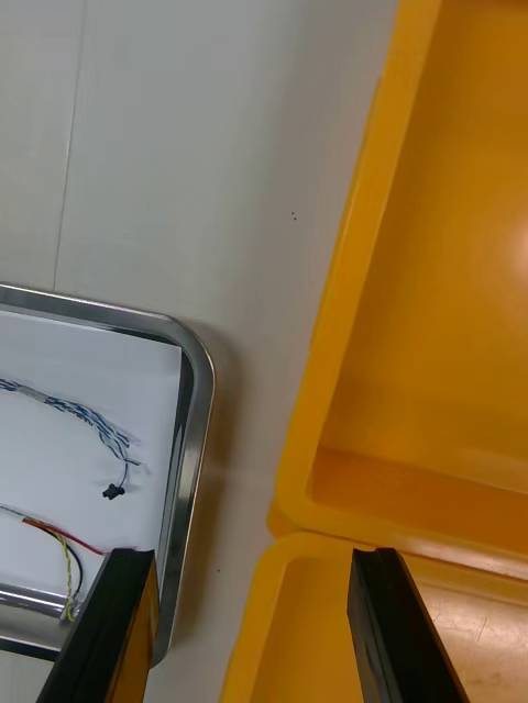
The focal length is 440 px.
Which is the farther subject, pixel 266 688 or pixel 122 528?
pixel 266 688

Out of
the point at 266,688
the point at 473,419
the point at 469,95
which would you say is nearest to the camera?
the point at 469,95

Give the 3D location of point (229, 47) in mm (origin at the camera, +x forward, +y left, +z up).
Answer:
(240, 14, 170)

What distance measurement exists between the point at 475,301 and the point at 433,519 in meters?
0.128

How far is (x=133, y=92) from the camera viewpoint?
247 mm

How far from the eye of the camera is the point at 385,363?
0.269m

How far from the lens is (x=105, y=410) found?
0.288m

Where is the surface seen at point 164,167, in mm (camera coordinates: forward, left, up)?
(256, 53, 109)

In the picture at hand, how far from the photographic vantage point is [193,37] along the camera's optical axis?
239mm

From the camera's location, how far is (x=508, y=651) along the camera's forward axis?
0.306 m

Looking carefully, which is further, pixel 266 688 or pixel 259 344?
pixel 266 688

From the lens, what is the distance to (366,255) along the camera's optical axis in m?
0.193

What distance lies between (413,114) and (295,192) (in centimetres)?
7.6

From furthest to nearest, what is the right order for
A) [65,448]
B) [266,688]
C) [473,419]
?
[266,688] > [65,448] > [473,419]

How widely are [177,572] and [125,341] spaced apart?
6.03 inches

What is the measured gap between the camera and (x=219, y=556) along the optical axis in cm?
31.1

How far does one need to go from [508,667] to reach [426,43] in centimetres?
39.5

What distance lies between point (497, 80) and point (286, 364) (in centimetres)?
19.7

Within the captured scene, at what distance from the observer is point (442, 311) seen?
0.260 meters

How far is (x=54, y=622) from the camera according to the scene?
0.313 metres

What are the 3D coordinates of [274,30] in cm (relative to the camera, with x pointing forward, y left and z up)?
(23.6, -1.1, 17.7)

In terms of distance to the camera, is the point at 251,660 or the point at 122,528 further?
the point at 122,528

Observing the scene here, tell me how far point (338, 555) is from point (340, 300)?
13.4 cm
